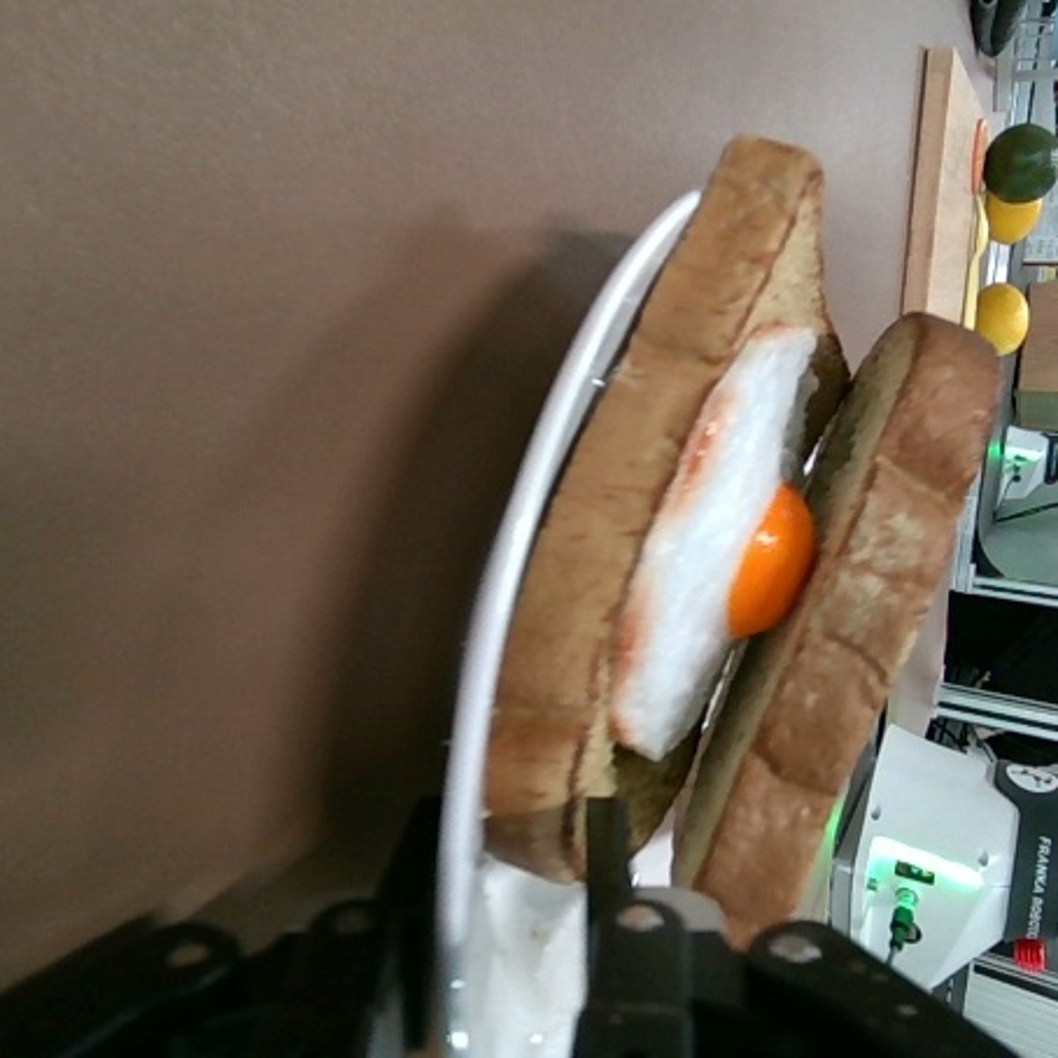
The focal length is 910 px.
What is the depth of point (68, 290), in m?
0.096
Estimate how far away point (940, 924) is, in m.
0.667
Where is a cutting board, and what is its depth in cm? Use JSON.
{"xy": [940, 213], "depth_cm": 61.4}
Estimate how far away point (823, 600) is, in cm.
16.1
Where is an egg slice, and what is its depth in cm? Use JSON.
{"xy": [728, 546], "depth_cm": 16.0}
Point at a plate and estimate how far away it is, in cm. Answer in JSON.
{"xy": [511, 928], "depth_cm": 16.2}
